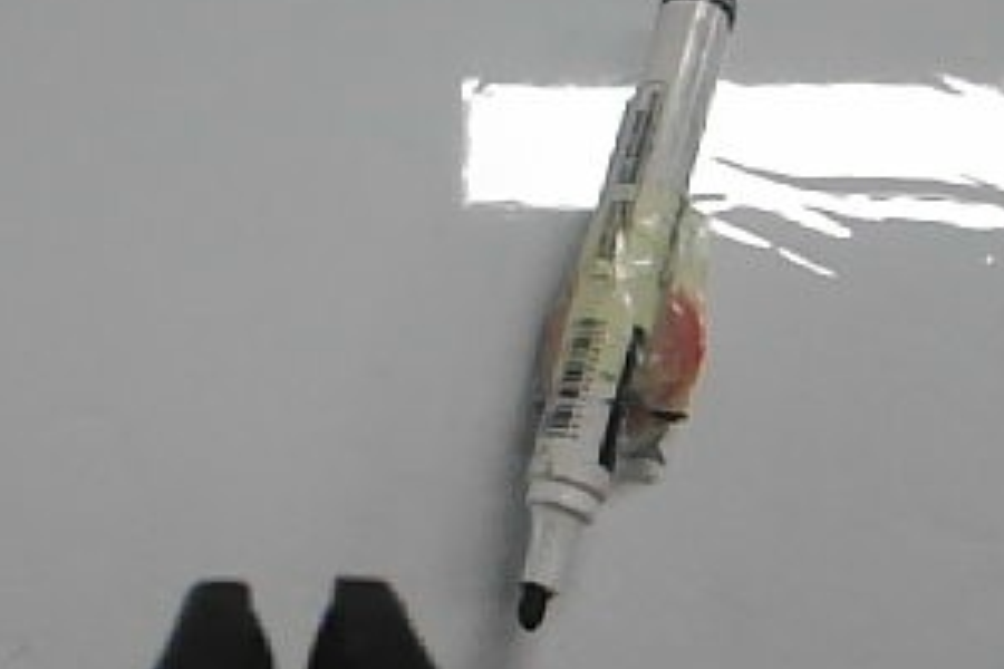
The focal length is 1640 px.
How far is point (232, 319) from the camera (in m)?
0.333
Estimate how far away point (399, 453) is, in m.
0.321
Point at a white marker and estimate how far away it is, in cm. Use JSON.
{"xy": [620, 272], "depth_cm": 30.9}
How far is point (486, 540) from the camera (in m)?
0.314
